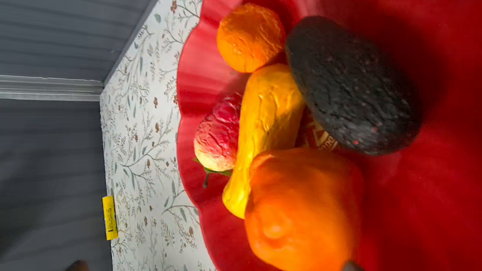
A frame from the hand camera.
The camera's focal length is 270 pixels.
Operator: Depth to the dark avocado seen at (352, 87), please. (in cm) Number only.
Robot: 13.6
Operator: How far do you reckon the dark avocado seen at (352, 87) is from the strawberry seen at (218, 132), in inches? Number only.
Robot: 4.4
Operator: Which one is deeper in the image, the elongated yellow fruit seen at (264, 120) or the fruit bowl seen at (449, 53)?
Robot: elongated yellow fruit
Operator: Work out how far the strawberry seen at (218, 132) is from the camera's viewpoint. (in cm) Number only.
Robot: 22.2
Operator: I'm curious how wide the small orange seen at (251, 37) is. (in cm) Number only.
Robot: 5.1
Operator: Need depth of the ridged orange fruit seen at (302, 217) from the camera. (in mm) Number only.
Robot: 137
